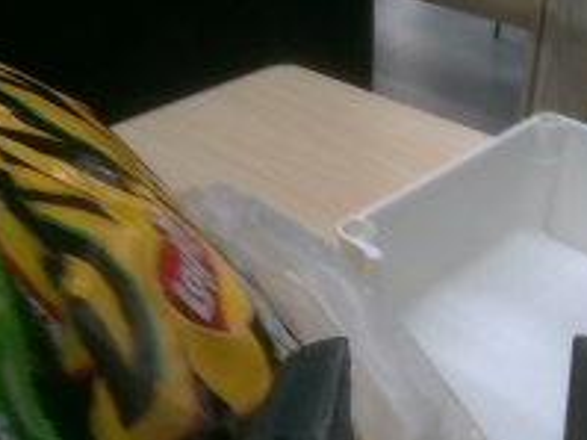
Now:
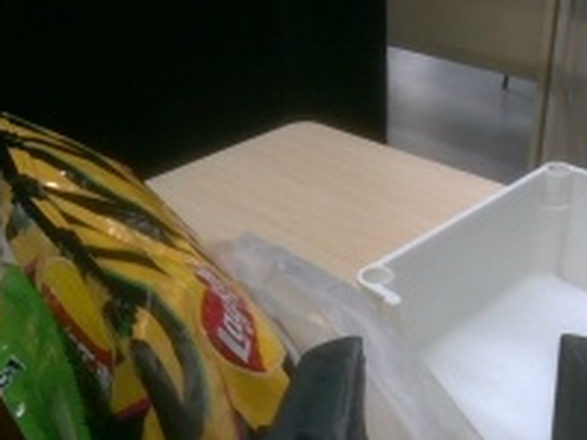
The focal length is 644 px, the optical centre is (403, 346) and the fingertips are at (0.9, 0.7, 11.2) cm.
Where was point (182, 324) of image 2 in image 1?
[131, 278]
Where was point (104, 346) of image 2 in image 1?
[53, 300]
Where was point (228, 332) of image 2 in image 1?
[187, 287]
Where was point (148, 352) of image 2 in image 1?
[88, 311]
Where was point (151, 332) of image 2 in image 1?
[93, 287]
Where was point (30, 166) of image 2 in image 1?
out of view
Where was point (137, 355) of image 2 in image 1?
[75, 314]
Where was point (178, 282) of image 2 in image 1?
[129, 231]
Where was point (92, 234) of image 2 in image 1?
[33, 176]
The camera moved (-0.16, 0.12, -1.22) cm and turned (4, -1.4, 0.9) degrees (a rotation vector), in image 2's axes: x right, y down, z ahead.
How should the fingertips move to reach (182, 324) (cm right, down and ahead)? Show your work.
In image 1: (131, 278)
Lens distortion: small
Without the rotation = (131, 278) rotated by (-4, 1.4, -0.9) degrees = (150, 328)
Disparity in x = 150 - 182 = -32 px
Pixels from centre = 150 - 403 = -253 px
Depth = (focal length * move right - pixels from centre * move ahead) / disparity = (644 * (-0.16) - (-253) * (-1.22)) / (-32) = (-103.04 - 308.66) / (-32) = -411.7 / (-32) = 12.9 cm
Right of the camera = (x - centre x) * depth / focal length = (182 - 403) * 12.9 / 644 = -4.4 cm
Down from the camera = (y - centre y) * depth / focal length = (324 - 346) * 12.9 / 644 = -0.4 cm
Offset = (right, down, depth) - fingertips = (-4.4, -0.4, 12.9) - (0.9, 0.7, 11.2) = (-5.3, -1.1, 1.7) cm
Would the fingertips close on that exact spot? no
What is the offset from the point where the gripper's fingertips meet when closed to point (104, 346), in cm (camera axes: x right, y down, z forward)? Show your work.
In image 1: (53, 300)
Lens distortion: small
Without the rotation = (53, 300) rotated by (-4, 1.4, -0.9) degrees = (74, 351)
Disparity in x = 74 - 104 = -30 px
Pixels from centre = 74 - 403 = -329 px
Depth = (focal length * move right - pixels from centre * move ahead) / disparity = (644 * (-0.16) - (-329) * (-1.22)) / (-30) = (-103.04 - 401.38) / (-30) = -504.42 / (-30) = 16.8 cm
Right of the camera = (x - centre x) * depth / focal length = (104 - 403) * 16.8 / 644 = -7.8 cm
Down from the camera = (y - centre y) * depth / focal length = (346 - 346) * 16.8 / 644 = 0.0 cm
Offset = (right, down, depth) - fingertips = (-7.8, 0.0, 16.8) - (0.9, 0.7, 11.2) = (-8.7, -0.7, 5.6) cm
Would the fingertips close on that exact spot? no
